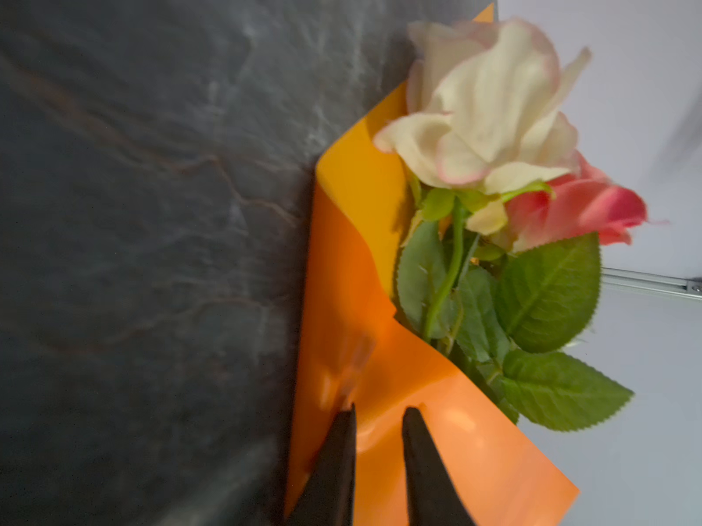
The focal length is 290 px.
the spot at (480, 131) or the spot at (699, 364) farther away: The spot at (699, 364).
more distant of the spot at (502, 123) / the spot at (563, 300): The spot at (563, 300).
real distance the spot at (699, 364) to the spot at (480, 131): 33.8 inches.
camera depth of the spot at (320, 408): 3.1 inches.
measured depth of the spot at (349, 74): 3.2 inches.
